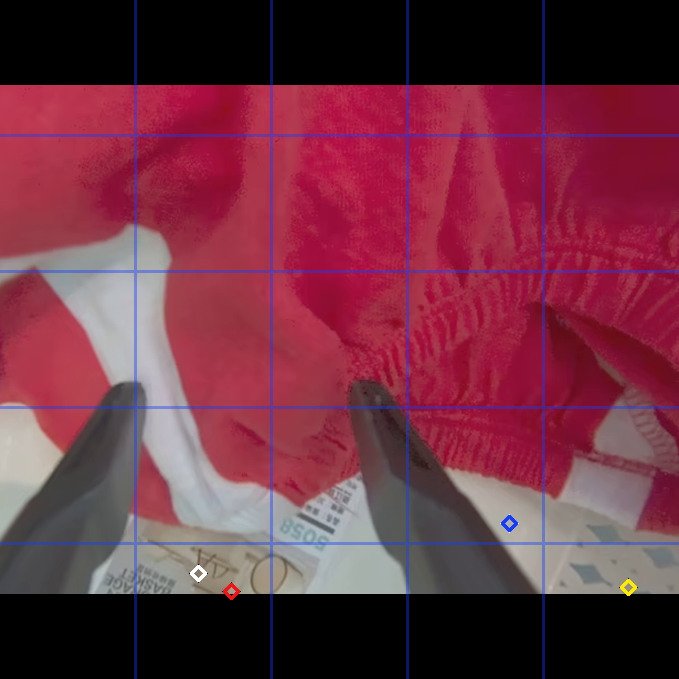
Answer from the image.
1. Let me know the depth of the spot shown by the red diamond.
Roughly 0.16 metres
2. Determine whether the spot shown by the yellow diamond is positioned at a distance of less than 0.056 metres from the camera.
No
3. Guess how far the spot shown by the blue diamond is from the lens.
Roughly 0.16 metres
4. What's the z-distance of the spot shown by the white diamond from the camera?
Roughly 0.16 metres
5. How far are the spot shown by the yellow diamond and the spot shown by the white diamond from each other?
Roughly 0.11 metres
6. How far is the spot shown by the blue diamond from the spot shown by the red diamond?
Roughly 0.08 metres
